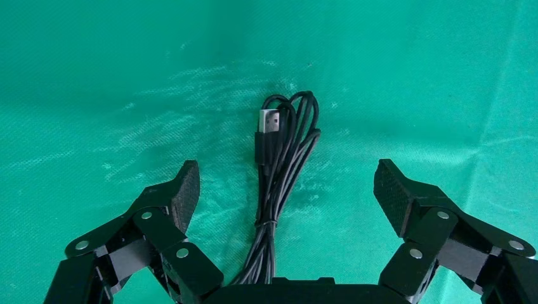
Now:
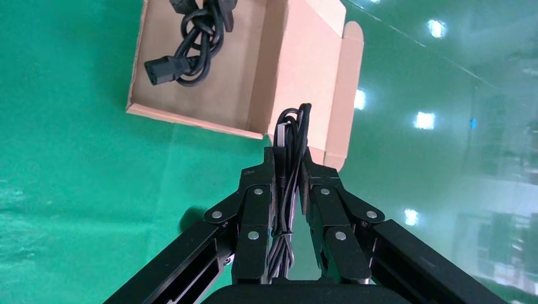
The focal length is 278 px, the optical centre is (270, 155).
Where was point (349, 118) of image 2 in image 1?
out of view
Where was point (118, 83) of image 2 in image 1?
out of view
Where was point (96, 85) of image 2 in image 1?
out of view
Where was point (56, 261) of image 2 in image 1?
[346, 201]
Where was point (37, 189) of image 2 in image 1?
[316, 64]
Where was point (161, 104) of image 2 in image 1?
out of view
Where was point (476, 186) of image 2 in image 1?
out of view
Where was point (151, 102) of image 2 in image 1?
out of view
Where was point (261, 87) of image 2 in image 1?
out of view
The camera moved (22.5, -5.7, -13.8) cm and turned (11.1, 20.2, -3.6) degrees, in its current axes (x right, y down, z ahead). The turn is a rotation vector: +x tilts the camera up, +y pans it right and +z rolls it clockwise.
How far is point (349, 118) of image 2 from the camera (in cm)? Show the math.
In image 1: out of view, so can't triangulate
Depth ≈ 53.6 cm
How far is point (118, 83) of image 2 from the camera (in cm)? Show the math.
In image 1: out of view, so can't triangulate
Depth ≈ 33.1 cm
